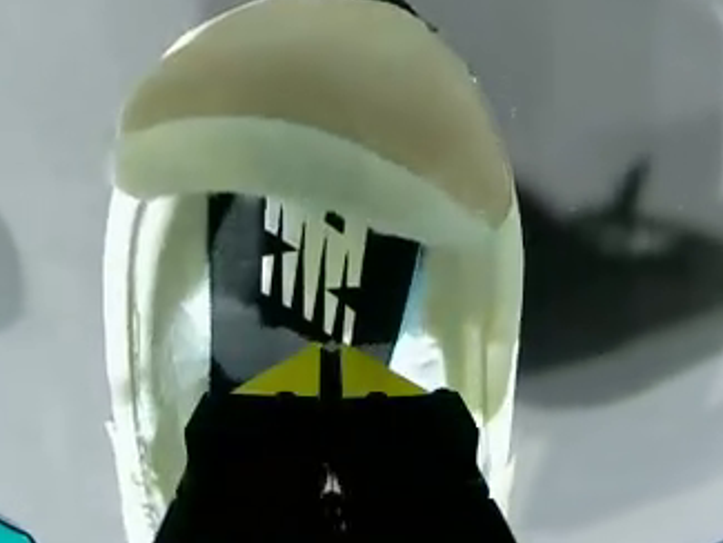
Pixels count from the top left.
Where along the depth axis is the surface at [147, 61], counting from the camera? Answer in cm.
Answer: 14.6
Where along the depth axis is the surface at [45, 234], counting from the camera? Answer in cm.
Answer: 17.1
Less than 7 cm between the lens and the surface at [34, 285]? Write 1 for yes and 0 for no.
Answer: 0
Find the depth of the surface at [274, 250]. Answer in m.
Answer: 0.133
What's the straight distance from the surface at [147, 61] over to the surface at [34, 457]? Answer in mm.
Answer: 245
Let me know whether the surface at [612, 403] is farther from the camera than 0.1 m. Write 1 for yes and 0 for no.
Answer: 1
